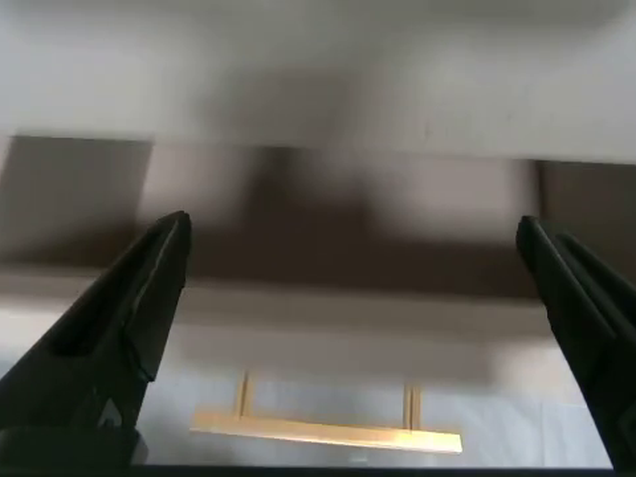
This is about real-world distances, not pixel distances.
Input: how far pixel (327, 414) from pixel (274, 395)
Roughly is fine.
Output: 9 cm
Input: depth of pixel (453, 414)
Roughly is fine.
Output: 63 cm
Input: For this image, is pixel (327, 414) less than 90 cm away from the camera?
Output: Yes
